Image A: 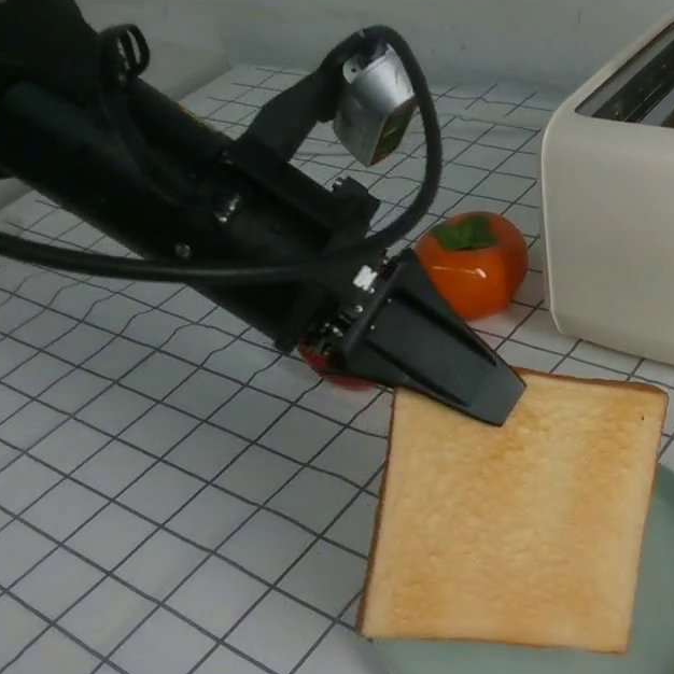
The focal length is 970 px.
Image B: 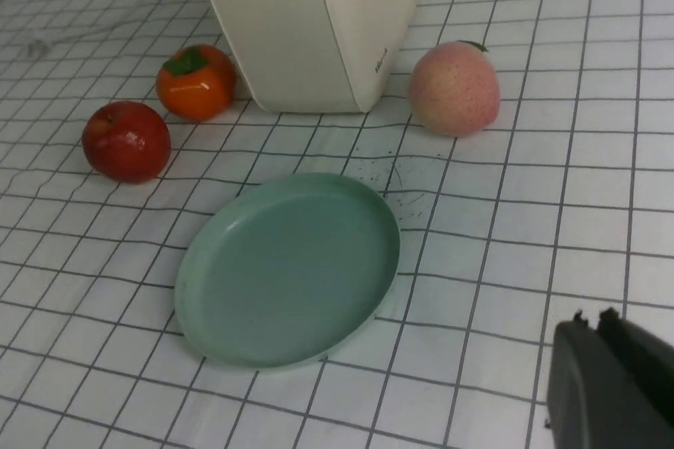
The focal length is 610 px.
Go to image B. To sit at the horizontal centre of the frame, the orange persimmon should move right.
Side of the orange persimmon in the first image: right.
